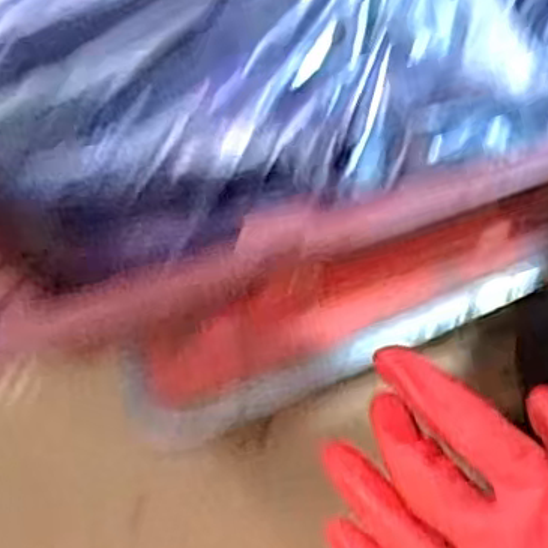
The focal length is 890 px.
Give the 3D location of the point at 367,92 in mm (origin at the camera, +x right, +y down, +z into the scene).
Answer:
(43, -84, 403)

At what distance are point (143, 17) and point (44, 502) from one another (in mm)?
298

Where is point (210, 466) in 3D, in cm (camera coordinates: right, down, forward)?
(-3.6, 11.5, 56.3)

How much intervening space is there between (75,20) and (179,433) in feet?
0.750

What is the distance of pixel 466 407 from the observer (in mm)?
319

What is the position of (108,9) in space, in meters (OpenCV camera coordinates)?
(-0.076, -0.123, 0.420)

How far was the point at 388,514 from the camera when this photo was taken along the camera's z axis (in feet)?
1.084

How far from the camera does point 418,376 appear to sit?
333 millimetres

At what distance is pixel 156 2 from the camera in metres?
0.411

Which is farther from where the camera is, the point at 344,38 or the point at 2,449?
the point at 2,449

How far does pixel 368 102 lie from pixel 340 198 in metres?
0.046

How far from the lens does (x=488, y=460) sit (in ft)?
1.011

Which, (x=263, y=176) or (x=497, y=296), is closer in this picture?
(x=263, y=176)

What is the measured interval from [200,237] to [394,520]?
7.12 inches

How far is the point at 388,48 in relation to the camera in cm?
40.4

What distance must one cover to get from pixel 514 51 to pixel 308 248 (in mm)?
132

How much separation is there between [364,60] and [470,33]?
52 millimetres

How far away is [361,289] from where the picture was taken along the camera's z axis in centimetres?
52.5

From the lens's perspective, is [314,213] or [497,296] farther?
[497,296]

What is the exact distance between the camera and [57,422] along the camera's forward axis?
1.874 ft

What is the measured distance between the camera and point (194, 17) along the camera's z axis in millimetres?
411
